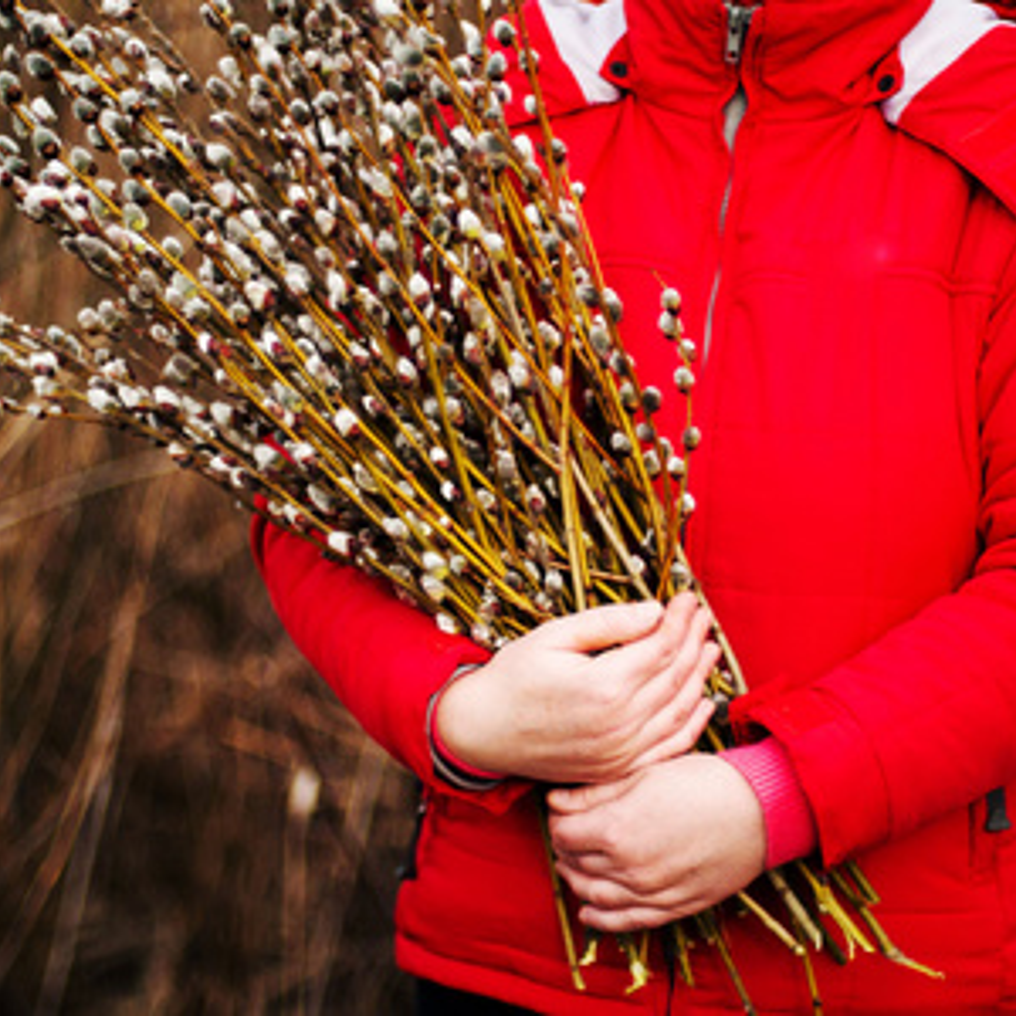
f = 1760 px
Estimate the true distance between the jacket cuff at <828, 767> and the pink wristband at <777, 800>.
(1) 3.9cm
(2) 0.8cm
(3) 1.8cm
(4) 0.4cm
1
Tell me how far into the scene the jacket cuff at <828, 767> sits, measured from the camera.
(1) 108.7cm
(2) 58.9cm
(3) 370.9cm
(4) 200.8cm
1
how much deeper in the frame is pixel <296, 570> than pixel <550, 706>
(1) 42.3cm
(2) 20.4cm
2
